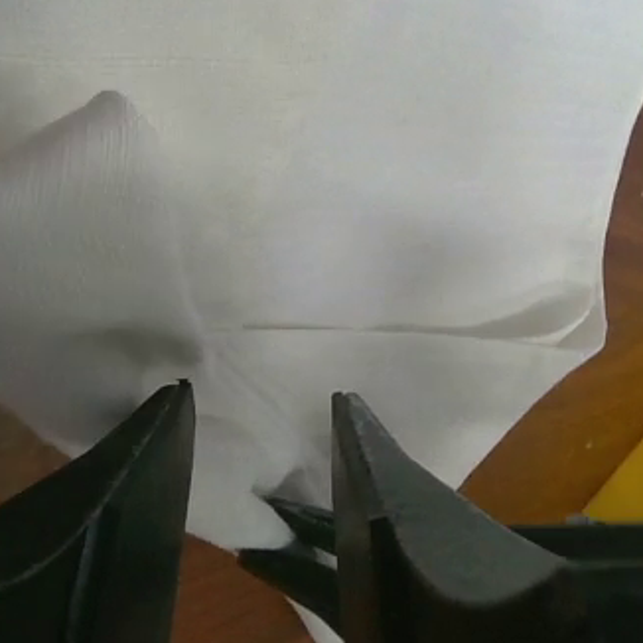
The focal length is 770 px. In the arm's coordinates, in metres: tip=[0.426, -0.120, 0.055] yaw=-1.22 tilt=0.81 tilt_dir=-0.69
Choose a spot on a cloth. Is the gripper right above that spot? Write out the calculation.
Cloth: at (265, 129)
Spot straight below the gripper: (171, 343)
Error right in the picture ≈ 0.034 m
Error up in the picture ≈ 0.039 m
Picture right, in the arm's axes = (cos(yaw), sin(yaw)) = (cos(-1.22), sin(-1.22)) = (0.344, -0.939)
Picture up, in the arm's axes = (-sin(yaw), cos(yaw)) = (0.939, 0.344)
Move = error right × picture right + error up × picture up = 0.034 × (0.344, -0.939) + 0.039 × (0.939, 0.344) = (0.048, -0.019) m
New position = tip + move = (0.426, -0.120) + (0.048, -0.019) = (0.474, -0.139) m
Distance to move = √(0.048² + (-0.019)²) = 0.052 m
Lined up (within 0.02 m)? 0.052 ≥ 0.02, so no
